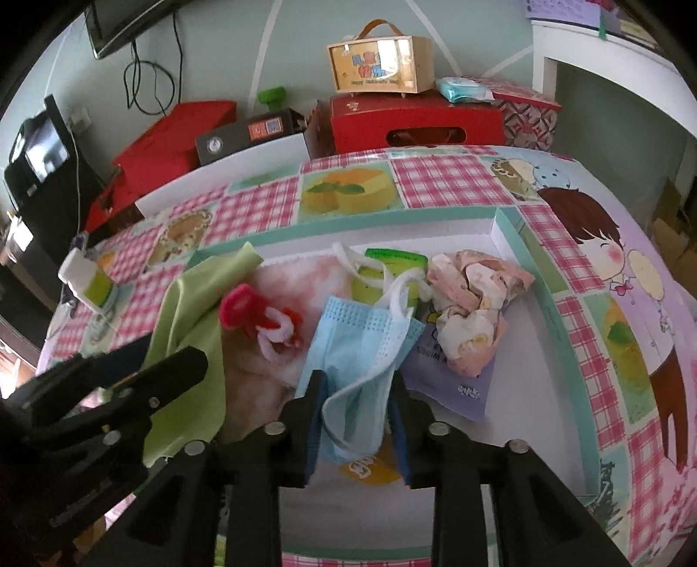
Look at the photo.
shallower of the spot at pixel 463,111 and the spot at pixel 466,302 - the spot at pixel 466,302
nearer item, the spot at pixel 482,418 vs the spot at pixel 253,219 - the spot at pixel 482,418
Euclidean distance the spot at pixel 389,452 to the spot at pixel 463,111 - 0.524 meters
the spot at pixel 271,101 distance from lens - 0.486 meters
